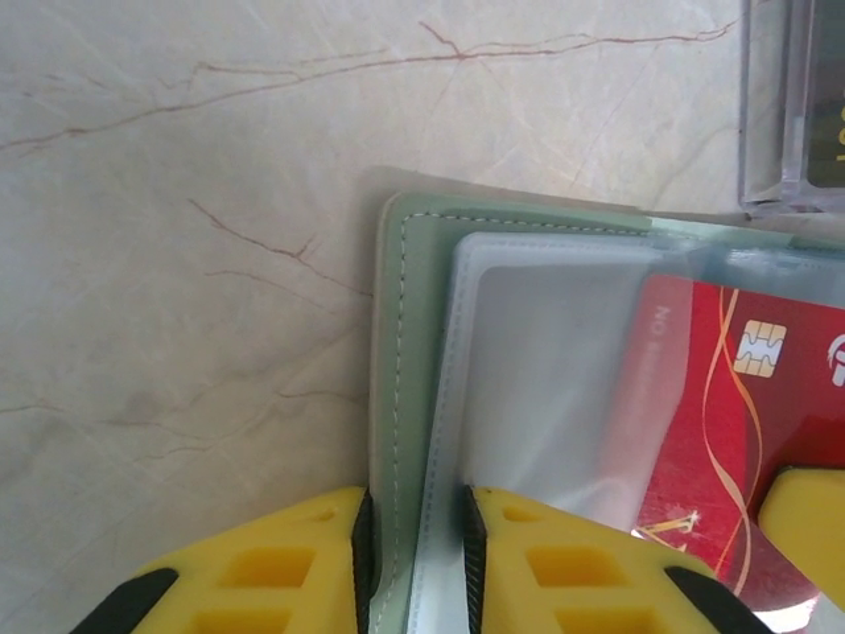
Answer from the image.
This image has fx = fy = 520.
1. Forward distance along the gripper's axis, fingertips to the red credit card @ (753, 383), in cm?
2.1
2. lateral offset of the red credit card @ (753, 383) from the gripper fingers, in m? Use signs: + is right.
0.069
